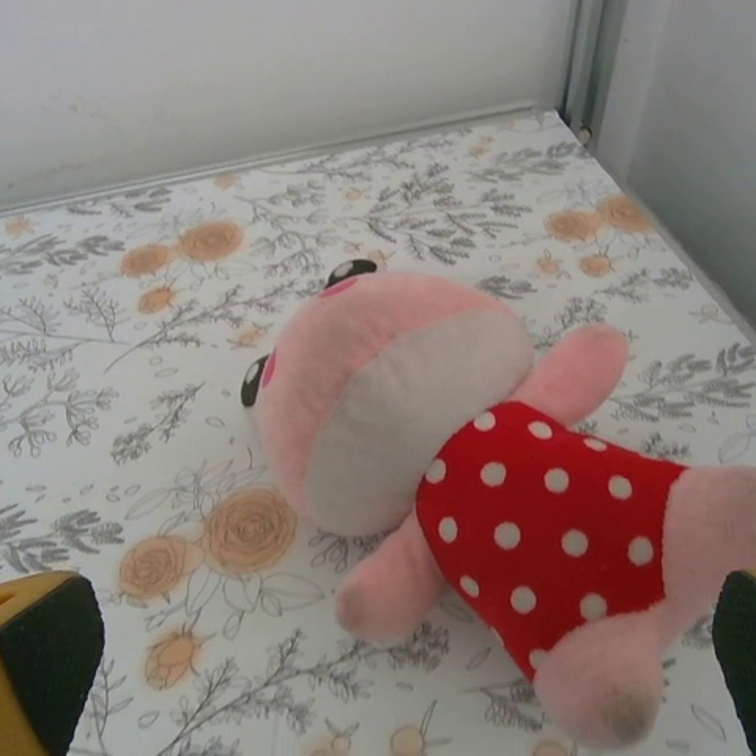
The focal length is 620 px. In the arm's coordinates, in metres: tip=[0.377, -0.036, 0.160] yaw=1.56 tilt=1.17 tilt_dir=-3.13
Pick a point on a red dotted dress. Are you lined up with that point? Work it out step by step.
Red dotted dress: pixel (542, 517)
Where the gripper would land if it went straight down: below the picture
Gap right in the picture ≈ 0.036 m
Gap up in the picture ≈ 0.057 m
Picture right, in the arm's axes = (cos(yaw), sin(yaw)) = (cos(1.56), sin(1.56)) = (0.011, 1.000)
Picture up, in the arm's axes = (-sin(yaw), cos(yaw)) = (-1.000, 0.011)
Move = gap right × picture right + gap up × picture up = 0.036 × (0.011, 1.000) + 0.057 × (-1.000, 0.011) = (-0.057, 0.037) m
Goal = tip + move = (0.377, -0.036) + (-0.057, 0.037) = (0.320, 0.001) m
Length of the move = √((-0.057)² + 0.037²) = 0.068 m
Lined up (within 0.02 m)? 0.068 ≥ 0.02, so no
